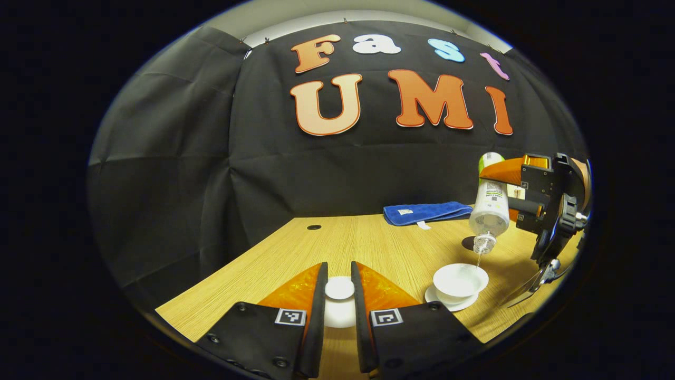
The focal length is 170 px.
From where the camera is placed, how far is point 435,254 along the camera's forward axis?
0.33 meters

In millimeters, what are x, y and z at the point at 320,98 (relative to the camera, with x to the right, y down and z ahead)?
(-71, -450, 606)

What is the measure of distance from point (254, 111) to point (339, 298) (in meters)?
0.82

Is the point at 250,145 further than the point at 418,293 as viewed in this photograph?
Yes

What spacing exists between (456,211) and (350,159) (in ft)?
1.52

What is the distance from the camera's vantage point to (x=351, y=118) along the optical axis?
0.60 meters

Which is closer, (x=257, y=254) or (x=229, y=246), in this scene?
(x=257, y=254)

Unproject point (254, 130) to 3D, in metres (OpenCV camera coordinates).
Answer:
(-0.372, -0.316, 0.639)

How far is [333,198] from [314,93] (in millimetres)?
525

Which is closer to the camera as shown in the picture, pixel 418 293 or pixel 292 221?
pixel 418 293

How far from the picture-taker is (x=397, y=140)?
23.13 inches

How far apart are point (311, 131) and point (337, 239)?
1.571 feet

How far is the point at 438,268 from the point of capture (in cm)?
26.4

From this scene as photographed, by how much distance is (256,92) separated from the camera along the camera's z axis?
23.59 inches

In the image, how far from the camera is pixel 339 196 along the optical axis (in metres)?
0.69

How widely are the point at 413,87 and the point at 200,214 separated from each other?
1010 millimetres

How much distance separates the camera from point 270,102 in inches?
24.49

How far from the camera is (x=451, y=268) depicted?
0.19m

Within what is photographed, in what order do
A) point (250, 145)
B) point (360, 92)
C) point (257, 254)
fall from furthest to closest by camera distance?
point (250, 145)
point (360, 92)
point (257, 254)

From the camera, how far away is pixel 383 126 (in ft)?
1.92

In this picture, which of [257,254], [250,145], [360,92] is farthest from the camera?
[250,145]

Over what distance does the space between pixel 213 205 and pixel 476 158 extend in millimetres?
1116

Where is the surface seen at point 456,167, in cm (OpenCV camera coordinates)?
(49.8, -12.2, 57.5)
